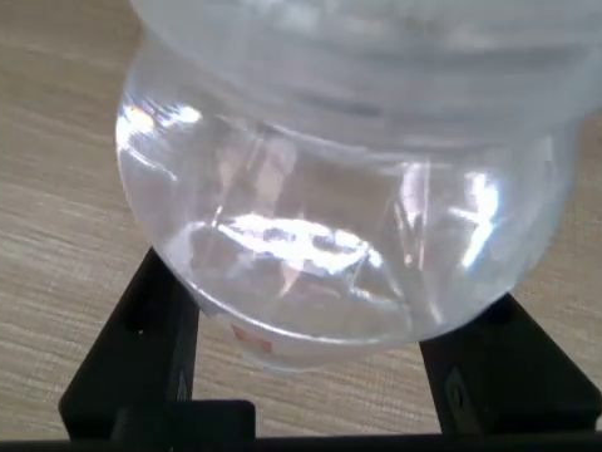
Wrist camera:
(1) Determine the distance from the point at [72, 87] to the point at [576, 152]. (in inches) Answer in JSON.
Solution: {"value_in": 13.1}
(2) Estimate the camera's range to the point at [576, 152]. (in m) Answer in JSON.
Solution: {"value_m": 0.290}
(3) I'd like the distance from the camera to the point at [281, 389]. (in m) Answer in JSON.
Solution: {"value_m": 0.209}
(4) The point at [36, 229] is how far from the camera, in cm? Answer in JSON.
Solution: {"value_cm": 21.5}
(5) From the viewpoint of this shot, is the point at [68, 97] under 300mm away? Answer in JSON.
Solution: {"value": true}
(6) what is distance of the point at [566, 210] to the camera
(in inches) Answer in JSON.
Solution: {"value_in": 10.9}
